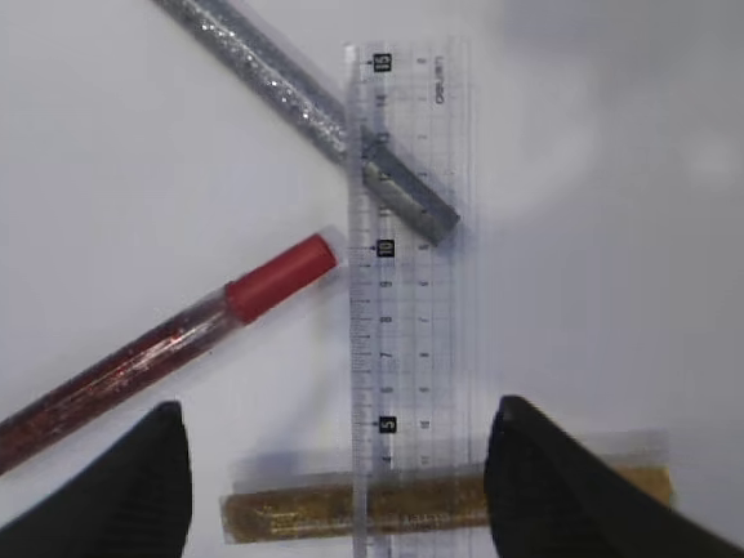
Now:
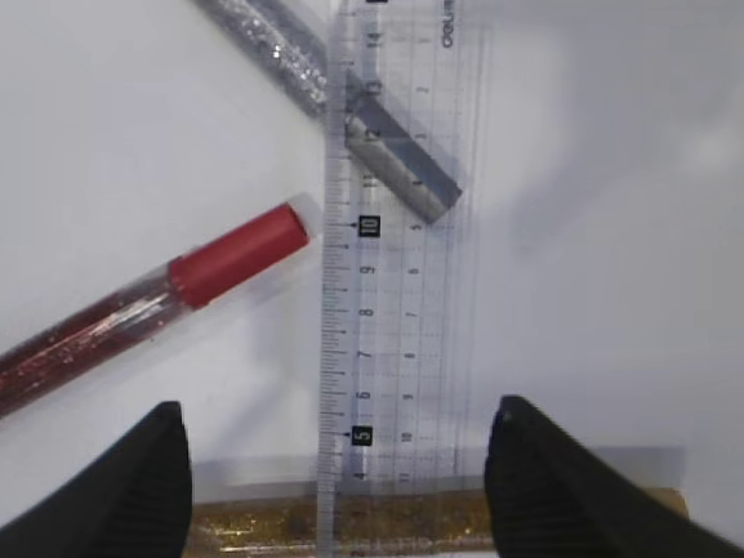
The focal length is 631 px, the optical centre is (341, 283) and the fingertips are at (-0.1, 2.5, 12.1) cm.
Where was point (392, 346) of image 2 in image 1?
[409, 347]
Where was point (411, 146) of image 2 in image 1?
[416, 182]
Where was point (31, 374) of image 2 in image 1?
[115, 382]
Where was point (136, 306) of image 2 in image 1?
[198, 322]
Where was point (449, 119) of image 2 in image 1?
[445, 159]
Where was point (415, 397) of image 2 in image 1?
[431, 390]
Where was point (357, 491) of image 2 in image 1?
[386, 473]
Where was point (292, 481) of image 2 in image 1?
[333, 467]
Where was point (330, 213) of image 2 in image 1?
[354, 239]
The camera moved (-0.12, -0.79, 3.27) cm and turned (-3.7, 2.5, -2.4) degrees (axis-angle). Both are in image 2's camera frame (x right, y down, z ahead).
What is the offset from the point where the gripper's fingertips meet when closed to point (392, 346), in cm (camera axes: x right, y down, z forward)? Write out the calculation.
Match in image 1: (409, 347)
Lens distortion: small
With the camera's turn undone = (409, 347) rotated by (3.7, -2.5, 2.4) degrees = (379, 308)
Disparity in y = 308 - 346 = -38 px
Pixels from centre = 308 - 283 = 25 px
Depth = (focal length * move down - pixels from centre * move ahead) / disparity = (631 * (-0.79) - 25 * 3.27) / (-38) = (-498.49 - 81.75) / (-38) = -580.24 / (-38) = 15.3 cm
Right of the camera = (x - centre x) * depth / focal length = (392 - 341) * 15.3 / 631 = 1.2 cm
Down from the camera = (y - centre y) * depth / focal length = (346 - 283) * 15.3 / 631 = 1.5 cm
From the fingertips = (right, down, depth) - fingertips = (1.2, 1.5, 15.3) - (-0.1, 2.5, 12.1) = (1.3, -1.0, 3.2) cm
Would the fingertips close on that exact spot? no
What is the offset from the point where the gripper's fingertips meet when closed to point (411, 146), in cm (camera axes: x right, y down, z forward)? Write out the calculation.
Match in image 1: (416, 182)
Lens distortion: small
With the camera's turn undone = (416, 182) rotated by (3.7, -2.5, 2.4) degrees = (394, 143)
Disparity in x = 394 - 411 = -17 px
Pixels from centre = 394 - 341 = 53 px
Depth = (focal length * move right - pixels from centre * move ahead) / disparity = (631 * (-0.12) - 53 * 3.27) / (-17) = (-75.72 - 173.31) / (-17) = -249.03 / (-17) = 14.6 cm
Right of the camera = (x - centre x) * depth / focal length = (411 - 341) * 14.6 / 631 = 1.6 cm
Down from the camera = (y - centre y) * depth / focal length = (146 - 283) * 14.6 / 631 = -3.2 cm
From the fingertips = (right, down, depth) - fingertips = (1.6, -3.2, 14.6) - (-0.1, 2.5, 12.1) = (1.7, -5.7, 2.5) cm
Would the fingertips close on that exact spot? no
